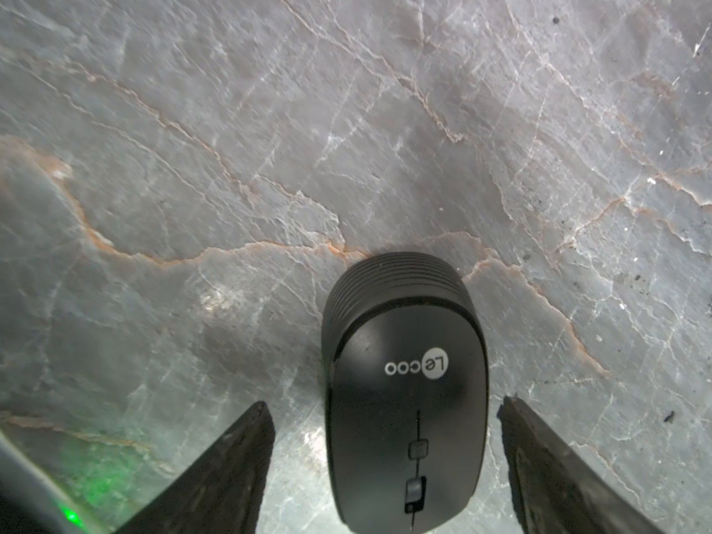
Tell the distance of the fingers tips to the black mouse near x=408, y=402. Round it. Distance is 1 cm.
